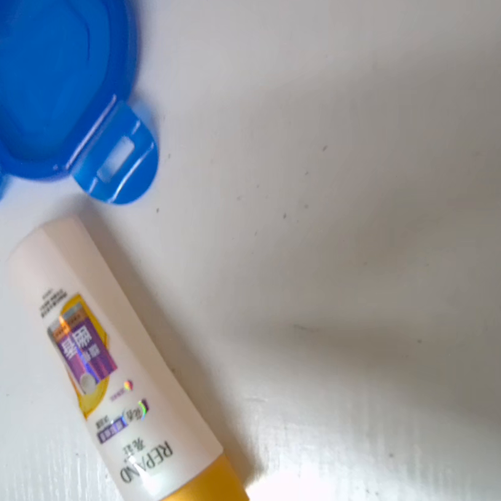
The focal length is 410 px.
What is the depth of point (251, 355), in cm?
14.7
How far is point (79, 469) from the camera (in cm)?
18.2
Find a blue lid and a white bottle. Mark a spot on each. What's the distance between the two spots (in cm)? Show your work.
Blue lid: pixel (43, 9), depth ≈ 15.7 cm
White bottle: pixel (162, 455), depth ≈ 13.8 cm
Offset in the image plane ≈ 15.9 cm
Depth offset = 15.7 - 13.8 = 1.9 cm
Total distance = √(offset in the image plane² + depth offset²) = √(15.9² + 1.9²) = 16.0 cm
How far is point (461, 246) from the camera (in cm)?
11.9
